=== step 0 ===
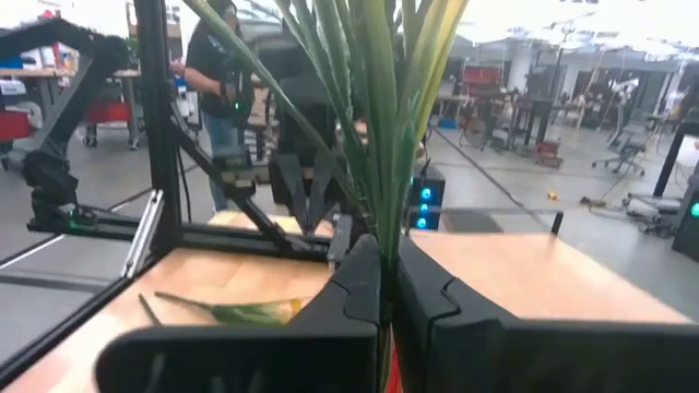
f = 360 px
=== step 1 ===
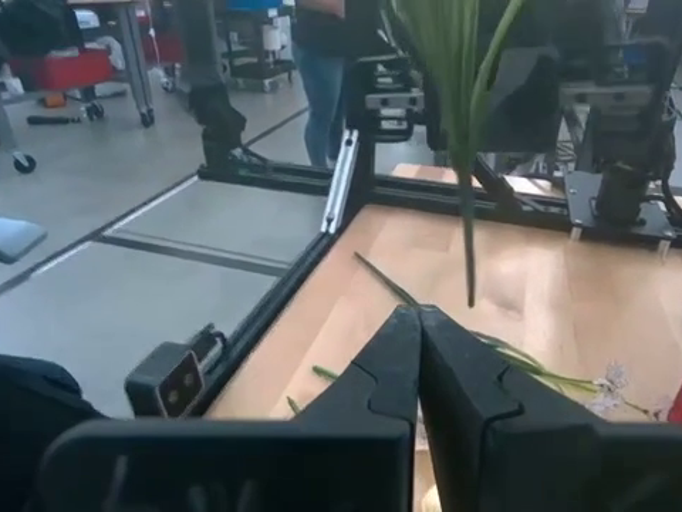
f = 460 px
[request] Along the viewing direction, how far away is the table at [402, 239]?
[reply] 60 cm
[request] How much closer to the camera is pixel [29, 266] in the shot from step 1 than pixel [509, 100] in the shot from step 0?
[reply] 234 cm
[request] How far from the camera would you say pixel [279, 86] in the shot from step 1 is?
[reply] 469 cm
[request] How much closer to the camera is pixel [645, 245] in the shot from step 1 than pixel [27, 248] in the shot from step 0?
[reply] 154 cm
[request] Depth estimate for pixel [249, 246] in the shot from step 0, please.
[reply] 64 cm
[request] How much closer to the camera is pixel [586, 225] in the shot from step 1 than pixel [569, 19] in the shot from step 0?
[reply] 339 cm
